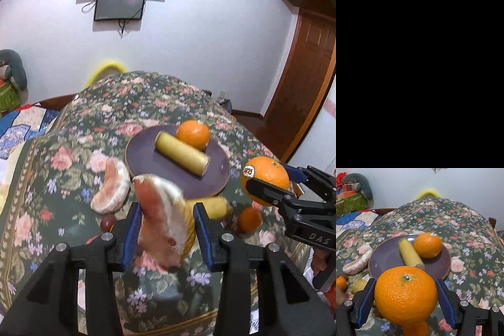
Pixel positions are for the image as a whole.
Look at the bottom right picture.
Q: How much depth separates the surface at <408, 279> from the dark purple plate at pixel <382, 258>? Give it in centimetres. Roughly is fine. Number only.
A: 19
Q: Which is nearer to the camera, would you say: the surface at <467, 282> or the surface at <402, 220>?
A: surface at <467, 282>
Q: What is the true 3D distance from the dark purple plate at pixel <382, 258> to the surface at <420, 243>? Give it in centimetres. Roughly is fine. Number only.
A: 10
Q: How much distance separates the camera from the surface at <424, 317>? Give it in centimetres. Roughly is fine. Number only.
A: 9
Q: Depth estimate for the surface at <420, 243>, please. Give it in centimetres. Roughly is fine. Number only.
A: 26
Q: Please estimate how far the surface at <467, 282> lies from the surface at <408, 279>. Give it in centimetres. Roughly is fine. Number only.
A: 18
